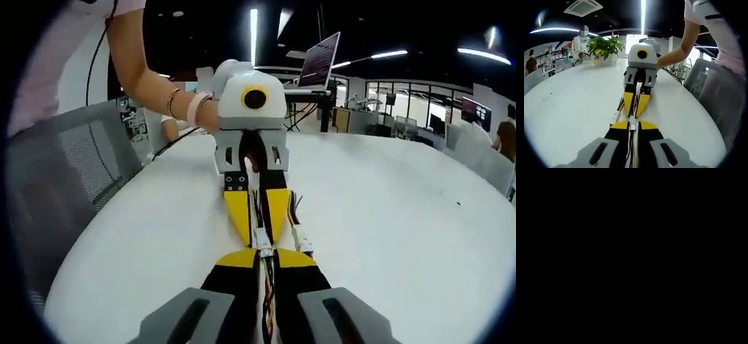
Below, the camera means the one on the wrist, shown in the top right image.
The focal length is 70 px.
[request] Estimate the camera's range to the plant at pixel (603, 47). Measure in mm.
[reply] 527 mm
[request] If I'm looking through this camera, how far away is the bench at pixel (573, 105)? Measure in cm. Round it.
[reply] 15 cm
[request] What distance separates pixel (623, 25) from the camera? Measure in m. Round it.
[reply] 3.26 m
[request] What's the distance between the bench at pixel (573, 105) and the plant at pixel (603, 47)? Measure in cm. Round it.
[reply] 55 cm
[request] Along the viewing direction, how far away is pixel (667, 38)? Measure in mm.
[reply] 4235 mm
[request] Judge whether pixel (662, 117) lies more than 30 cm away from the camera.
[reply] no
